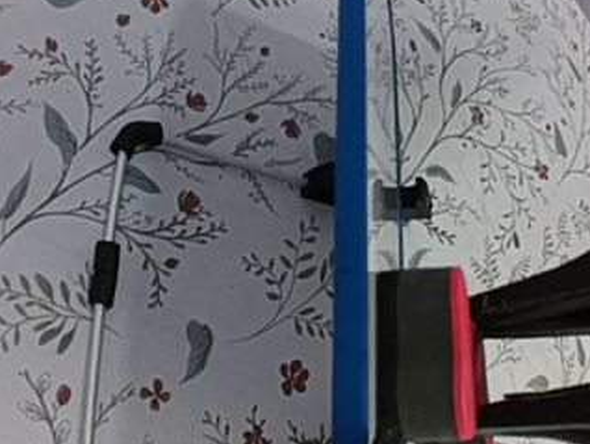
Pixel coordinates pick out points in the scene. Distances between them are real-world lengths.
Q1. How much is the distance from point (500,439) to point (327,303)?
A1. 14.3 centimeters

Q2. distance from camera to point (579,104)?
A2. 53.4 centimeters

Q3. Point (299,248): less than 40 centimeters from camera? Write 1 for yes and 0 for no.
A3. 1

